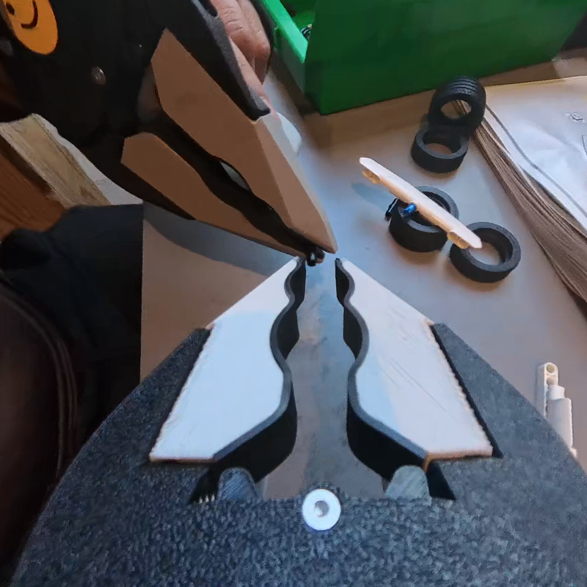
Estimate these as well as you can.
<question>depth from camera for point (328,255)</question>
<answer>~23.3 cm</answer>
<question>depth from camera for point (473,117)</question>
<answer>~25.7 cm</answer>
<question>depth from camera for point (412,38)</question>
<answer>~26.0 cm</answer>
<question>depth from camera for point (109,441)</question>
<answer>~6.9 cm</answer>
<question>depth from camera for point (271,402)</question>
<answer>~7.4 cm</answer>
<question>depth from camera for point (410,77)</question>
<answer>~29.4 cm</answer>
